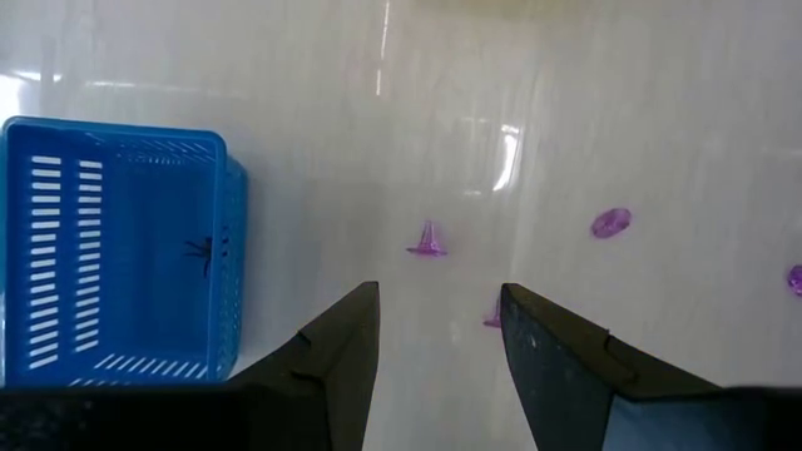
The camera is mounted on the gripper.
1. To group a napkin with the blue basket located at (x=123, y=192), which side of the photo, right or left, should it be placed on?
Left
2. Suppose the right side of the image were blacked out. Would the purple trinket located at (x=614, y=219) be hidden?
Yes
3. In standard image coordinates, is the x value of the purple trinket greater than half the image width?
Yes
